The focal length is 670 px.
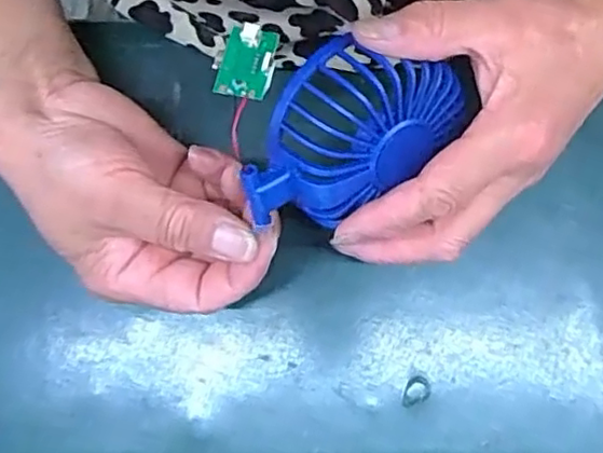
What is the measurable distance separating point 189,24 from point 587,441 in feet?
0.943

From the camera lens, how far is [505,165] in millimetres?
256

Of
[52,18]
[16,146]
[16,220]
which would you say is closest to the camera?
[16,146]

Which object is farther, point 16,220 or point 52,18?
point 16,220

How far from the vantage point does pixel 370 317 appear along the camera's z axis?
0.343m

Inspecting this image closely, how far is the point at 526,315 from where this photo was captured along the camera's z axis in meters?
0.334

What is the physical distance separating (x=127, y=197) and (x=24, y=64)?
0.274 feet

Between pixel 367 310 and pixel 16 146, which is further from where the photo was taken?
pixel 367 310

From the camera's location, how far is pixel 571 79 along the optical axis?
0.257 meters

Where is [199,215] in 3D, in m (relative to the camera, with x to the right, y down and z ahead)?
(-0.041, -0.006, 0.280)

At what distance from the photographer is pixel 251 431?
0.338m

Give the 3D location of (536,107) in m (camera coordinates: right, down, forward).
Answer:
(0.092, -0.046, 0.251)

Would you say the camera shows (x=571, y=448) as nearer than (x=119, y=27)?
Yes

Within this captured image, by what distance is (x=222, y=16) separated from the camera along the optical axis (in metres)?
0.303

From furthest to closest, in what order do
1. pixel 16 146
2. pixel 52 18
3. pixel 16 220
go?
pixel 16 220 → pixel 52 18 → pixel 16 146

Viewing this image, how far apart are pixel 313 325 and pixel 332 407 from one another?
3.9cm

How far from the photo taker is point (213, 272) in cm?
29.6

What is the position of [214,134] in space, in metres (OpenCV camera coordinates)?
(-0.045, -0.050, 0.359)

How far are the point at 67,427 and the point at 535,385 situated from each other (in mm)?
225

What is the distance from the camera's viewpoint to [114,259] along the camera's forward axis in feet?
0.965

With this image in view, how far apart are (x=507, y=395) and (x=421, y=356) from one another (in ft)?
0.147

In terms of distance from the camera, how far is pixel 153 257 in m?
0.297

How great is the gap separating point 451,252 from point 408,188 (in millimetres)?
38
